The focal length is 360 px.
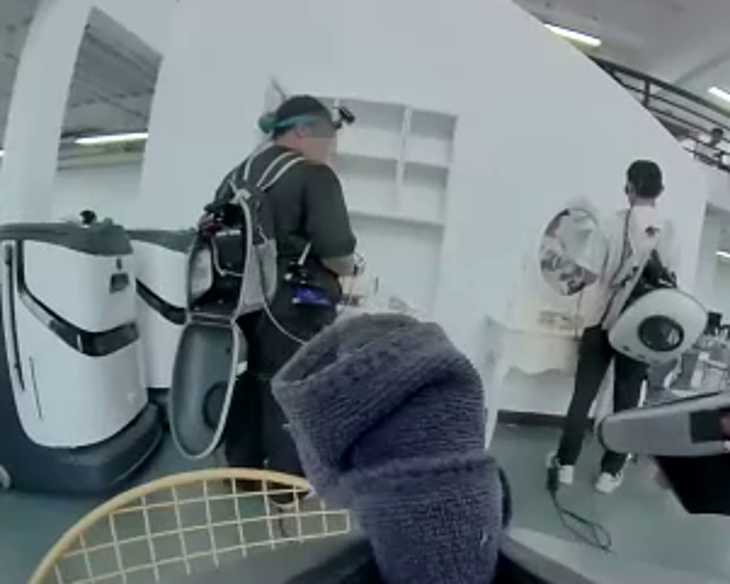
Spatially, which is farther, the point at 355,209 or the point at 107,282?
the point at 355,209

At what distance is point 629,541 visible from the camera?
106.9 centimetres

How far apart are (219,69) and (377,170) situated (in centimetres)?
134.8

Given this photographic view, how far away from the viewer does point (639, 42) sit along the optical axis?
4511 mm

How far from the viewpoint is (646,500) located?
4.353ft

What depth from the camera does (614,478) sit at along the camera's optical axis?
1463 mm

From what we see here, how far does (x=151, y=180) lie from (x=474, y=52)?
2288 millimetres

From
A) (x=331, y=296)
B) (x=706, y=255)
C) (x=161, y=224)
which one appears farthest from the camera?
(x=706, y=255)

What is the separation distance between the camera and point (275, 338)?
1.233 metres

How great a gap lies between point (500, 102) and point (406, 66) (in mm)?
612

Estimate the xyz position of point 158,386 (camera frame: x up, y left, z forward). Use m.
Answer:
(-0.481, 1.134, 1.872)

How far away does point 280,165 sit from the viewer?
1245 millimetres

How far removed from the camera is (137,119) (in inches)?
160.83

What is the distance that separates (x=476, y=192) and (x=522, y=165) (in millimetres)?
335

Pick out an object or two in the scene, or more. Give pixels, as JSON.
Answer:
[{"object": "cloth", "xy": [408, 447]}]

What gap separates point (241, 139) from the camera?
7.575 feet

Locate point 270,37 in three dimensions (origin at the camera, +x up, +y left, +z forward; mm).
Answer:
(1677, 660, 2236)

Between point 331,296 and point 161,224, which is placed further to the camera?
point 161,224
